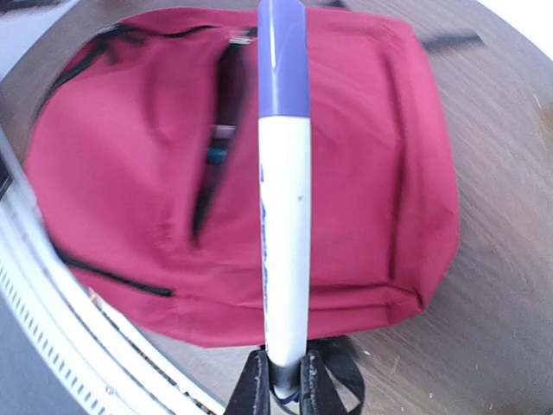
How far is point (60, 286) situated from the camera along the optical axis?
0.25 meters

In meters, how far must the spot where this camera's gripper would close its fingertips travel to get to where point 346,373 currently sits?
0.14

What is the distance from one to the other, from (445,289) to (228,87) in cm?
27.2

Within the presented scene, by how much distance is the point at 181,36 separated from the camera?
11.60 inches

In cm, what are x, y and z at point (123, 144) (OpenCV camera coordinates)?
(-14.2, -5.5, 23.7)

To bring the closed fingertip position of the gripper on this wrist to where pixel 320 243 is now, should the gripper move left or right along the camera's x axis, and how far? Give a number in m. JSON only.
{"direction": "right", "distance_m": 0.027}

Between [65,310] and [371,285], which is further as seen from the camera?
[65,310]

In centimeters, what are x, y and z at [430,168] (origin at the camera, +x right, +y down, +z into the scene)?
(12.3, -3.1, 21.7)

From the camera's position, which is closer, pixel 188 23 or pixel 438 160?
pixel 438 160

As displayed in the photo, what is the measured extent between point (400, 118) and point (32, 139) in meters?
0.35

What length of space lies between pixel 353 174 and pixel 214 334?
16.4 centimetres

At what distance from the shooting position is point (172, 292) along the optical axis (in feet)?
0.71

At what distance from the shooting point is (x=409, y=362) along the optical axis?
0.752 ft

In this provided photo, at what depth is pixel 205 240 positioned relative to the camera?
0.664 ft

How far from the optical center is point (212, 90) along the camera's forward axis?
0.22 meters

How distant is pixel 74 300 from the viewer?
24.7 cm

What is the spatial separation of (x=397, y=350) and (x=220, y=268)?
0.18m

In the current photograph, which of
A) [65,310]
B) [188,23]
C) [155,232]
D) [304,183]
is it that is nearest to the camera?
[304,183]

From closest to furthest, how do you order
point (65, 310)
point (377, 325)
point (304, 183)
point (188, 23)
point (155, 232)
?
1. point (304, 183)
2. point (377, 325)
3. point (155, 232)
4. point (65, 310)
5. point (188, 23)

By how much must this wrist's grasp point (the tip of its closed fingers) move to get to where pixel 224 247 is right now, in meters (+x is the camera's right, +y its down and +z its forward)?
(-0.042, -0.024, 0.115)

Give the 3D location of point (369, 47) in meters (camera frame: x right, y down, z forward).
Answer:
(0.085, -0.151, 0.245)

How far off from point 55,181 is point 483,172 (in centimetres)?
43.6

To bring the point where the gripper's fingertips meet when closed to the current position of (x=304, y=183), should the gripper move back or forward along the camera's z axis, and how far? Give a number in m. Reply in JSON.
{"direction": "back", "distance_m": 0.024}

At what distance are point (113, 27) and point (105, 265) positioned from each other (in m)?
0.26

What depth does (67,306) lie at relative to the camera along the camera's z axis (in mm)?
245

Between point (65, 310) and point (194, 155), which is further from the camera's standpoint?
point (65, 310)

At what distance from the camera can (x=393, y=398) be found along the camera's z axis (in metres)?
0.22
